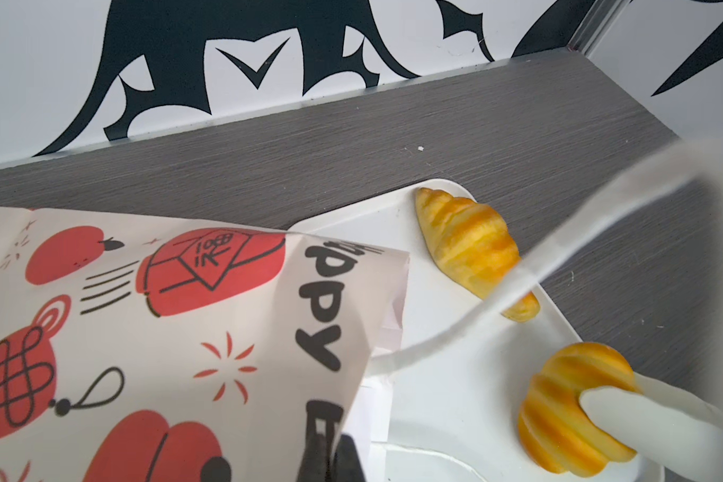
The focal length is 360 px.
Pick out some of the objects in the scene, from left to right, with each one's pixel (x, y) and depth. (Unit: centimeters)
1. yellow croissant bread: [468, 240]; 31.4 cm
2. yellow croissant bread: [553, 428]; 25.6 cm

